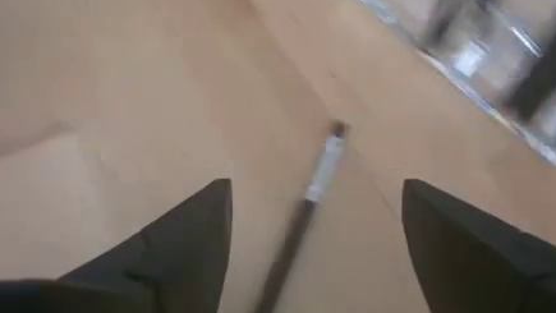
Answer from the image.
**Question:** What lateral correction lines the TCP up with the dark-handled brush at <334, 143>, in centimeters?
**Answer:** 1.1 cm to the right.

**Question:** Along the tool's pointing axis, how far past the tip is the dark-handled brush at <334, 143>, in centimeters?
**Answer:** ~6.0 cm.

